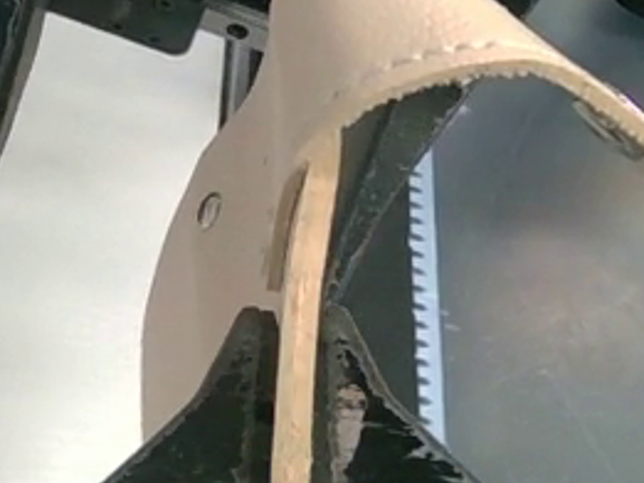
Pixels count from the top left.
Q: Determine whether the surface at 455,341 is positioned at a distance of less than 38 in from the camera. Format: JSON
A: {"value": true}
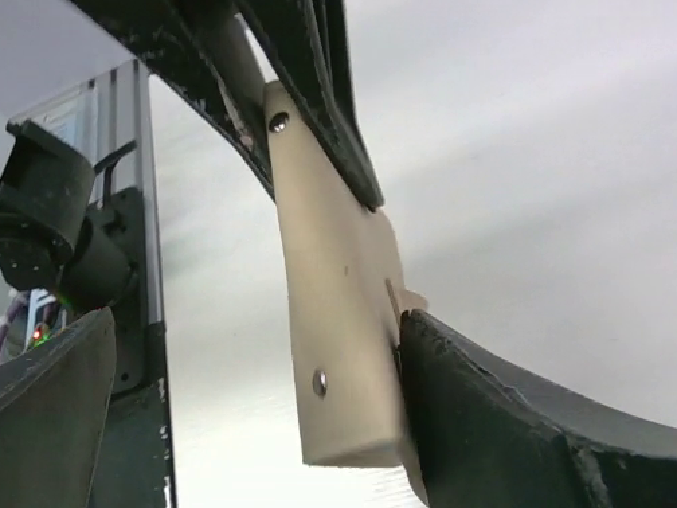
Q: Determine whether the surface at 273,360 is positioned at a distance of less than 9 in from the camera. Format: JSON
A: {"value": false}
